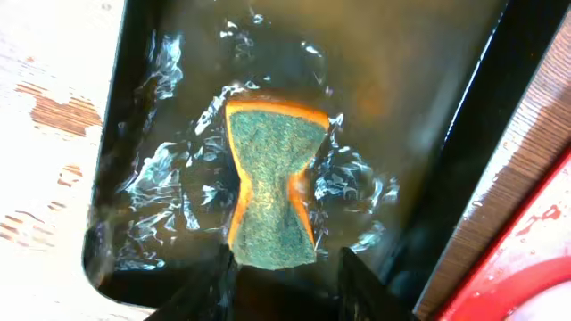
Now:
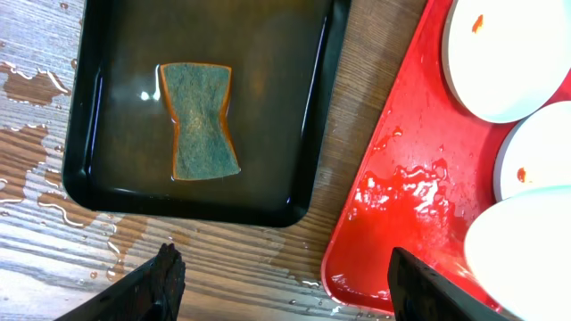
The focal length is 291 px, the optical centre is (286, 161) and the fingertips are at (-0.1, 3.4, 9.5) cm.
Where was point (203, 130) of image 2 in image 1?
[274, 209]
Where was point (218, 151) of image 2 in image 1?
[289, 233]
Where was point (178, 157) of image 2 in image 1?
[239, 231]
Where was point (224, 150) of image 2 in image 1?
[297, 230]
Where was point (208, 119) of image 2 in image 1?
[281, 192]
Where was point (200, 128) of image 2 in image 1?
[269, 208]
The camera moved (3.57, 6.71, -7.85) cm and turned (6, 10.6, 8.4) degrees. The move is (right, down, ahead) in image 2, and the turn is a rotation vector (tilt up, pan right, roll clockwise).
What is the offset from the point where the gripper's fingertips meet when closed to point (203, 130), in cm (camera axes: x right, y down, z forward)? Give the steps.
Same point in image 1: (274, 209)
Lens distortion: small
With the camera's turn undone = (274, 209) rotated by (-6, -10.6, -8.4) degrees = (228, 248)
Shift in y = 248 − 130 = 118 px
Pixels from centre = 248 − 161 = 87 px
Depth = (focal length × move down − pixels from centre × move ahead) / shift = (291 × 6.71 − 87 × (-7.85)) / 118 = (1952.61 − (-682.95)) / 118 = 2635.56 / 118 = 22.3 cm
Right of the camera = (x − centre x) × depth / focal length = (203 − 286) × 22.3 / 291 = -6.4 cm
Down from the camera = (y − centre y) × depth / focal length = (130 − 161) × 22.3 / 291 = -2.4 cm
From the fingertips = (right, down, depth) − fingertips = (-6.4, -2.4, 22.3) − (-0.1, 3.4, 9.5) = (-6.3, -5.8, 12.8) cm
If I closed now, would that point be between the fingertips? no
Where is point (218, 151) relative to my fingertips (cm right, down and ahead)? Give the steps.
Same point in image 1: (289, 233)
Lens distortion: small
With the camera's turn undone = (289, 233) rotated by (-6, -10.6, -8.4) degrees = (247, 270)
Shift in y = 270 − 151 = 119 px
Pixels from centre = 270 − 161 = 109 px
Depth = (focal length × move down − pixels from centre × move ahead) / shift = (291 × 6.71 − 109 × (-7.85)) / 119 = (1952.61 − (-855.65)) / 119 = 2808.26 / 119 = 23.6 cm
Right of the camera = (x − centre x) × depth / focal length = (218 − 286) × 23.6 / 291 = -5.5 cm
Down from the camera = (y − centre y) × depth / focal length = (151 − 161) × 23.6 / 291 = -0.8 cm
From the fingertips = (right, down, depth) − fingertips = (-5.5, -0.8, 23.6) − (-0.1, 3.4, 9.5) = (-5.4, -4.2, 14.1) cm
If I closed now, would that point be between the fingertips? no
